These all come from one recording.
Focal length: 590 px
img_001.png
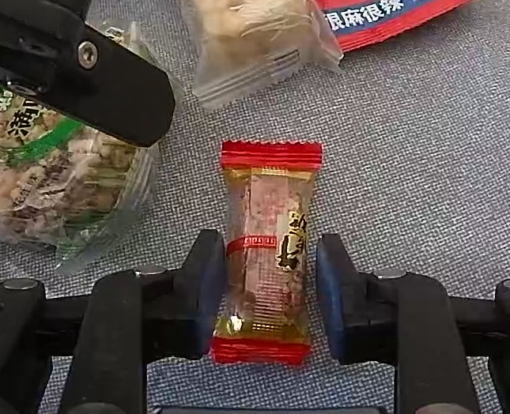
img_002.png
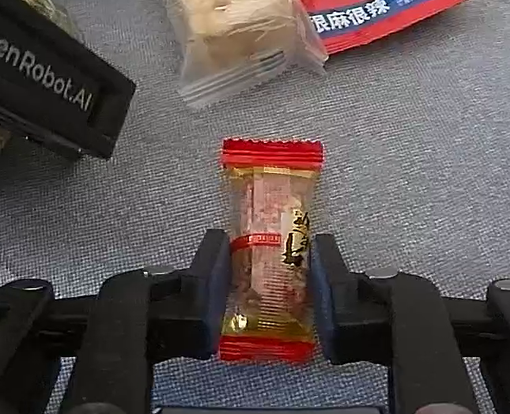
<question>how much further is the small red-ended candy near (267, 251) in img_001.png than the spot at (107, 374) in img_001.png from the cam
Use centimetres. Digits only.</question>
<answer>8.1</answer>
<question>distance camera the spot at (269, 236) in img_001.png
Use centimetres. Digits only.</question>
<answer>15.3</answer>
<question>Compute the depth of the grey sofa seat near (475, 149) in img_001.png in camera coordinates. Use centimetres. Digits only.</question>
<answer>18.9</answer>
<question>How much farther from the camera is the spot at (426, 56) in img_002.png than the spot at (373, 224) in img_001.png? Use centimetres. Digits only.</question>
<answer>2.9</answer>
